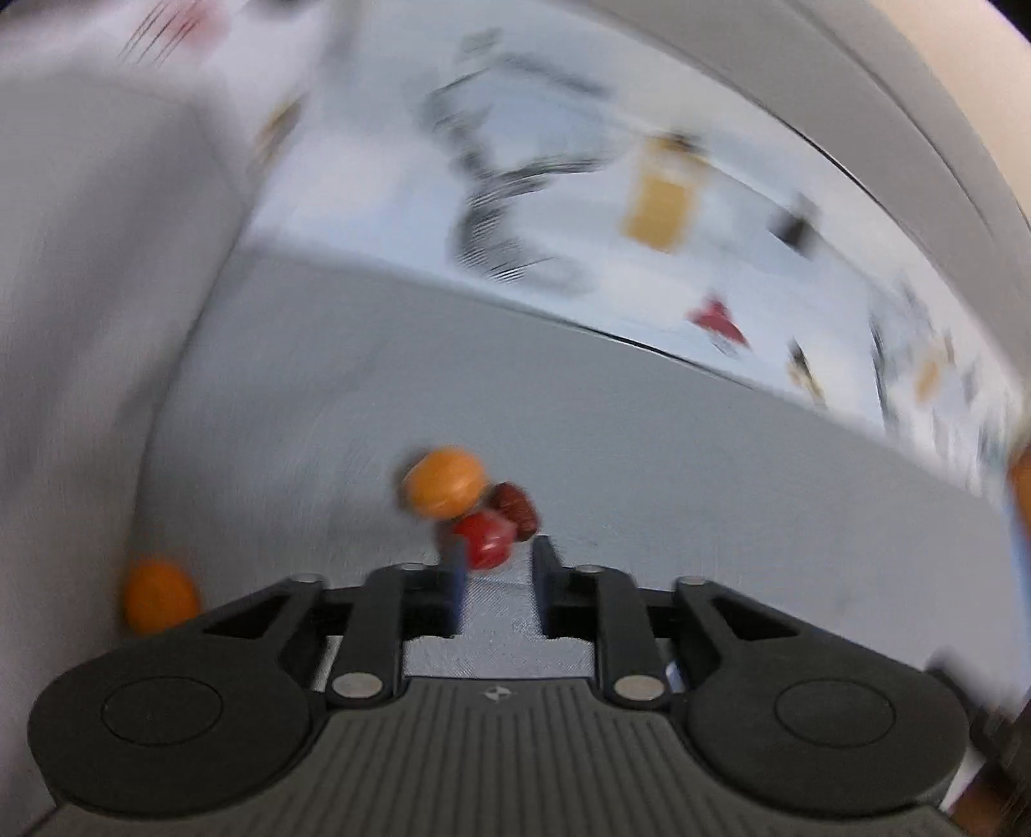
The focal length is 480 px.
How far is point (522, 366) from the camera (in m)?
0.336
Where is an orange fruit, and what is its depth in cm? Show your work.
Position in the image: (445, 483)
Edges: (415, 511), (476, 458)
Apparent size = √((476 − 415)² + (511 − 458)²) = 81 px
True size ≈ 4.2 cm
Distance from the camera = focal length × true size ÷ apparent size = 480 × 4.2 ÷ 81 = 24.9 cm
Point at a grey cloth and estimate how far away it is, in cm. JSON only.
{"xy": [123, 213], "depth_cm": 14.0}
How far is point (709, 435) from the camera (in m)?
0.372
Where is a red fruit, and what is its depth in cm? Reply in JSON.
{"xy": [488, 536], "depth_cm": 23.8}
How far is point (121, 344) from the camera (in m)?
0.156
